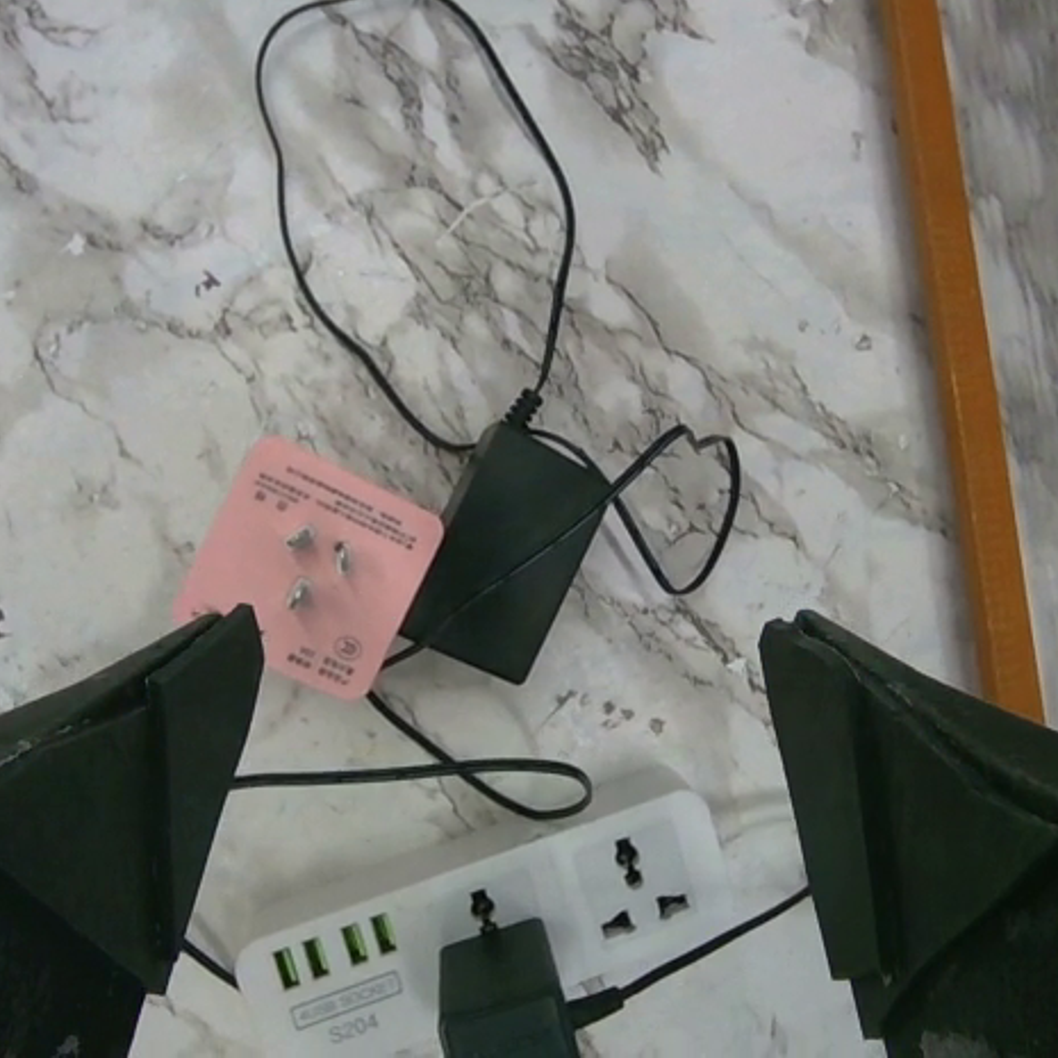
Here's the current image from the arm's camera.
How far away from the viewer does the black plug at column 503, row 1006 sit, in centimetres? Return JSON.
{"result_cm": 24}
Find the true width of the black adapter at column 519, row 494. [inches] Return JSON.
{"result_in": 2}
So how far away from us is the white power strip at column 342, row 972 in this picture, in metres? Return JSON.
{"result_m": 0.28}
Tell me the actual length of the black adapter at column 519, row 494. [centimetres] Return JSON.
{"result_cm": 7}
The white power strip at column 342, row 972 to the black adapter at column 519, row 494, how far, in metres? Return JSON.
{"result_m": 0.16}
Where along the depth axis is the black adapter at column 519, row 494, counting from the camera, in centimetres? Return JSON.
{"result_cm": 28}
